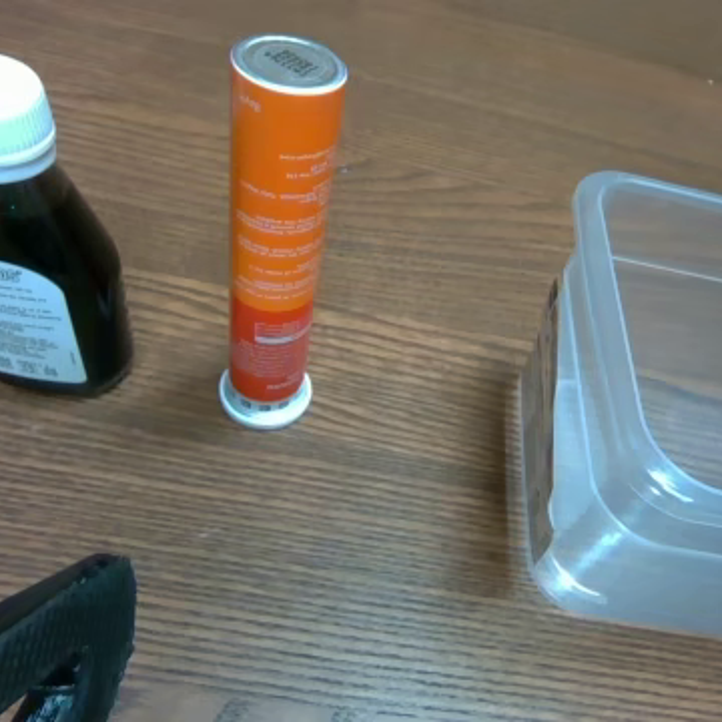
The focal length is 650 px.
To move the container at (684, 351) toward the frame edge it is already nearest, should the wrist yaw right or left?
left
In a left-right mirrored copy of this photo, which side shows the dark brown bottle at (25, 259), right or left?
right
